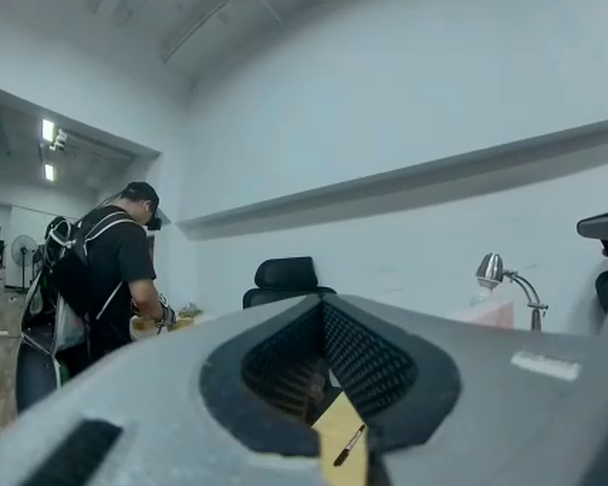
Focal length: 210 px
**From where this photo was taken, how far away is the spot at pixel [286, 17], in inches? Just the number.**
46.2

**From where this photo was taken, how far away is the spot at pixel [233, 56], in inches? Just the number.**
59.2

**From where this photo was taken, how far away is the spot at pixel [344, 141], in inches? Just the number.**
36.7

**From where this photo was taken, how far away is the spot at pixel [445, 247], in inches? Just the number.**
33.1

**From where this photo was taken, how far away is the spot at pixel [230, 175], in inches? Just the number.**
53.6

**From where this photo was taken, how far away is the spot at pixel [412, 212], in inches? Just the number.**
35.9

